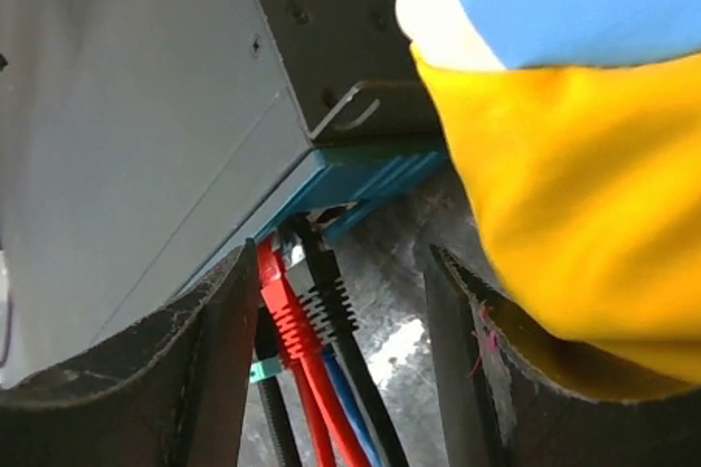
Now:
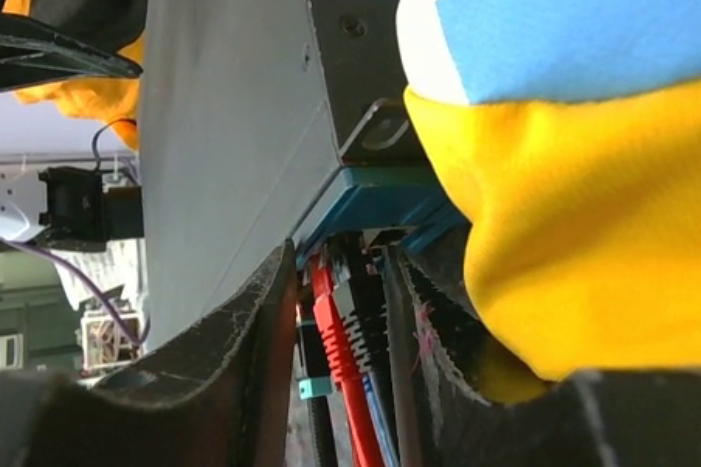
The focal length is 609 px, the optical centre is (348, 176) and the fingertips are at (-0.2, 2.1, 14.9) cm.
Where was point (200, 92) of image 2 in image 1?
[87, 85]
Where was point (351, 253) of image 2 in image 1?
[303, 233]
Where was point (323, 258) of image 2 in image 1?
[276, 241]
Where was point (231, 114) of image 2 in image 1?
[140, 105]
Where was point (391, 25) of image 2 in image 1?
[338, 11]
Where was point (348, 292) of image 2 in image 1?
[305, 270]
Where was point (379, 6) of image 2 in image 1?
out of view
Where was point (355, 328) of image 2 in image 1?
[316, 303]
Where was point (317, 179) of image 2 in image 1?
[278, 163]
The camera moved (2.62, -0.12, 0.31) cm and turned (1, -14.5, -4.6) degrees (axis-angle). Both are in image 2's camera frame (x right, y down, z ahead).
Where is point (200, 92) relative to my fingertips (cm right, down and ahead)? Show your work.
Same point in image 1: (87, 85)
Lens distortion: small
With the camera's turn undone = (87, 85) rotated by (-1, 14.5, 4.6) degrees = (262, 89)
Parallax in x = 262 - 200 = 62 px
Pixels from centre = 262 - 348 = -86 px
Depth = (focal length × move right - pixels from centre × move ahead) / parallax = (609 × 2.62 - (-86) × 0.31) / 62 = (1595.58 - (-26.66)) / 62 = 1622.24 / 62 = 26.2 cm
Right of the camera = (x - centre x) × depth / focal length = (200 - 348) × 26.2 / 609 = -6.4 cm
Down from the camera = (y - centre y) × depth / focal length = (92 - 176) × 26.2 / 609 = -3.6 cm
From the fingertips = (right, down, depth) - fingertips = (-6.4, -3.6, 26.2) - (-0.2, 2.1, 14.9) = (-6.2, -5.7, 11.3) cm
Between the fingers? no
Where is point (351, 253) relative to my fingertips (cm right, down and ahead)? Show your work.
Same point in image 1: (303, 233)
Lens distortion: small
With the camera's turn undone = (303, 233) rotated by (-1, 14.5, 4.6) degrees = (453, 247)
Parallax in x = 453 - 351 = 102 px
Pixels from centre = 453 - 348 = 105 px
Depth = (focal length × move right - pixels from centre × move ahead) / parallax = (609 × 2.62 - 105 × 0.31) / 102 = (1595.58 - 32.55) / 102 = 1563.03 / 102 = 15.3 cm
Right of the camera = (x - centre x) × depth / focal length = (351 - 348) × 15.3 / 609 = 0.1 cm
Down from the camera = (y - centre y) × depth / focal length = (253 - 176) × 15.3 / 609 = 1.9 cm
From the fingertips = (right, down, depth) - fingertips = (0.1, 1.9, 15.3) - (-0.2, 2.1, 14.9) = (0.3, -0.2, 0.4) cm
Between the fingers? yes
